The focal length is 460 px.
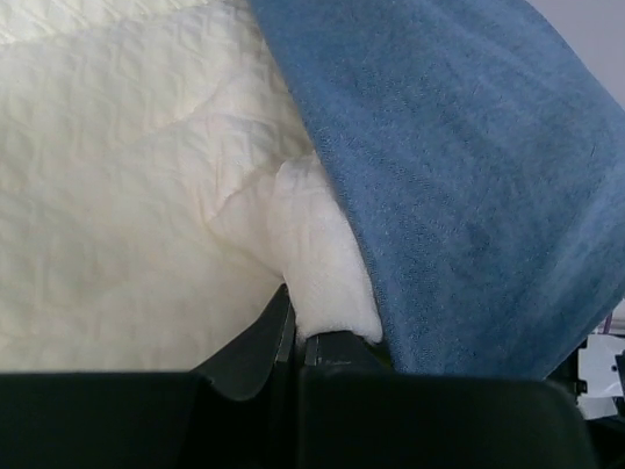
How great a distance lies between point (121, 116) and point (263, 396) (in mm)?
183

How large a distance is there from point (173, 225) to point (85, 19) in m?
0.115

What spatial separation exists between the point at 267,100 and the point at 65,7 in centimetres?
10.5

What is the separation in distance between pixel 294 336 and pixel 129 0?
20.4 centimetres

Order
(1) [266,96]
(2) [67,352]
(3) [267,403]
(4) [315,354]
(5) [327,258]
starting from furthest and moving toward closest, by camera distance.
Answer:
1. (1) [266,96]
2. (2) [67,352]
3. (5) [327,258]
4. (4) [315,354]
5. (3) [267,403]

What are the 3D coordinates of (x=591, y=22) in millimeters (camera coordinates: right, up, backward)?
(339, 258, -546)

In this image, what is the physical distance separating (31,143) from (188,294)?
3.71 inches

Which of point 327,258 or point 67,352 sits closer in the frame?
point 327,258

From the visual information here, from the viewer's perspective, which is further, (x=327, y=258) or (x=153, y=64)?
(x=153, y=64)

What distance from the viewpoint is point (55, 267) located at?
0.583 feet

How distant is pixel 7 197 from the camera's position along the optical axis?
18.3 centimetres

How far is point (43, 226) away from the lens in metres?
0.182

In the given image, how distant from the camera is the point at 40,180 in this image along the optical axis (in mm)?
191

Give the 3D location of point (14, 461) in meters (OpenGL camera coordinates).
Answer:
(-0.020, -0.015, -0.030)

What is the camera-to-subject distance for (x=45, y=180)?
0.192m

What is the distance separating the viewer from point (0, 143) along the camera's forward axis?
190mm

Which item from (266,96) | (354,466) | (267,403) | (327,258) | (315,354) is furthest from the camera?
(266,96)

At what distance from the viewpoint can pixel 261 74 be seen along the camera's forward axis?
0.732ft

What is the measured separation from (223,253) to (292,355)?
0.098 m

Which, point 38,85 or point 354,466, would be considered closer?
point 354,466

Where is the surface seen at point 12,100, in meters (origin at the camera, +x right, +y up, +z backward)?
(-0.128, 0.057, -0.198)

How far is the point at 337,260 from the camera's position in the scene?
120mm

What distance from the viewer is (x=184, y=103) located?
0.221 meters
